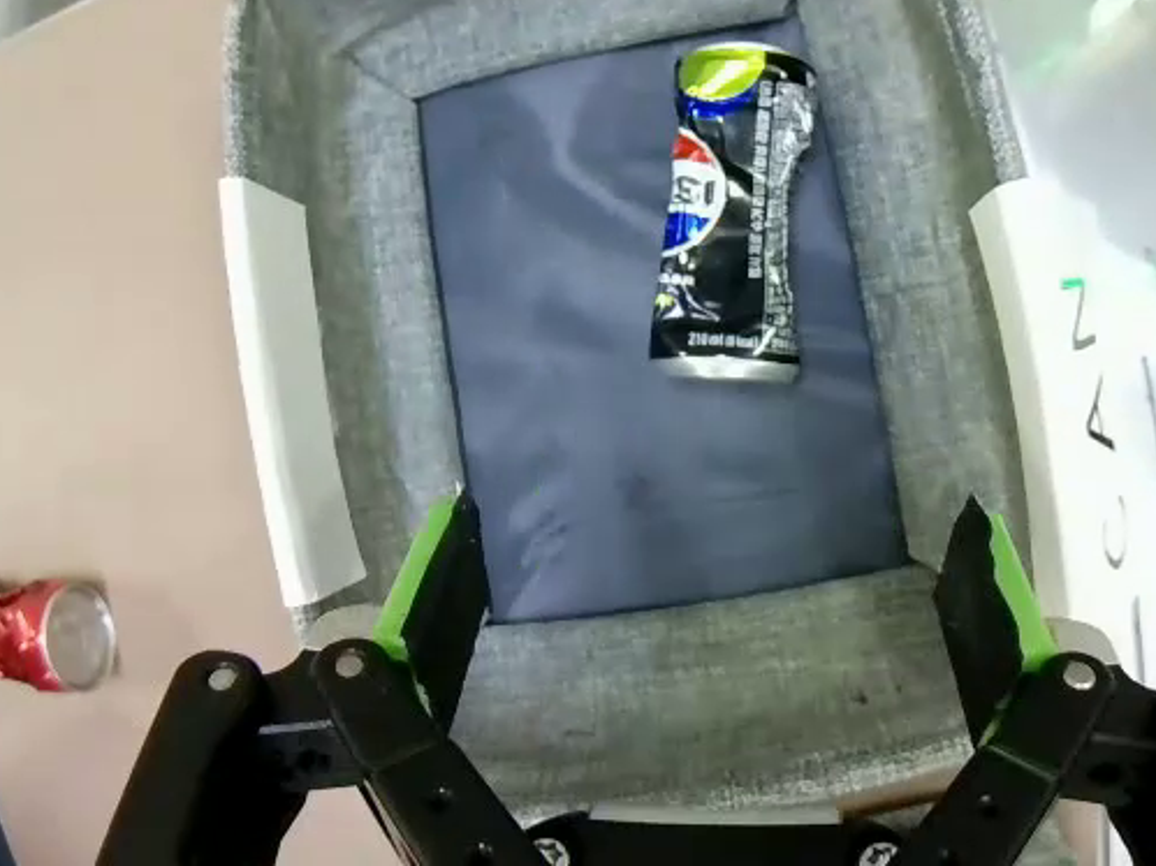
> How wide is the dark can at column 728, row 209 from the gripper's point of view (centimeters)? A rough figure will do. Format: JSON
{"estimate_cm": 4}
> Guess how far the red can at column 12, row 633 is from the lens. Use centimeters. A rough figure will do. Format: JSON
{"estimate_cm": 29}
> the depth at the dark can at column 728, row 209 (centimeters)? A rough figure will do. Format: JSON
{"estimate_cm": 27}
